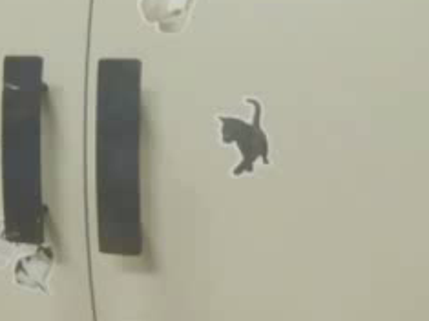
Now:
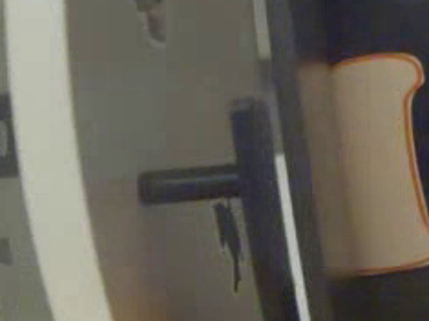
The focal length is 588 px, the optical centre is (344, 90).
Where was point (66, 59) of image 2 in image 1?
moved
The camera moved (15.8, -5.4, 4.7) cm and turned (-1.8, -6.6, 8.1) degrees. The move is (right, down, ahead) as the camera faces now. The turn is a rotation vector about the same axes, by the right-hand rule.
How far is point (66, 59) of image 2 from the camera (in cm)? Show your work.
Same point in image 1: it moved, so can't triangulate
Depth by eye ≈ 11.6 cm
